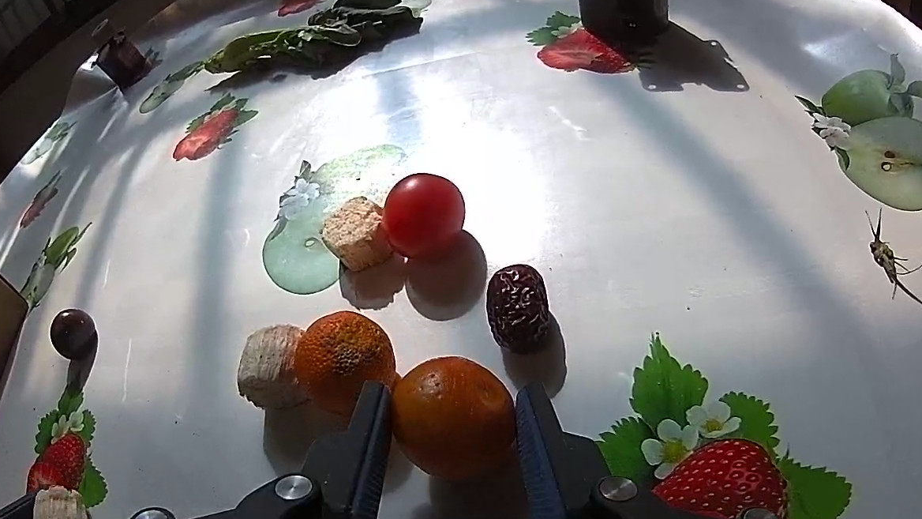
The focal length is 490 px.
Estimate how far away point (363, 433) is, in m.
0.10
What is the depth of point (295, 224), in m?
0.21
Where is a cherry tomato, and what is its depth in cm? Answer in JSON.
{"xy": [422, 217], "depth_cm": 16.5}
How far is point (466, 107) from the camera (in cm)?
24.0
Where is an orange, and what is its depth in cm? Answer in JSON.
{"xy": [453, 409], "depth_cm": 11.1}
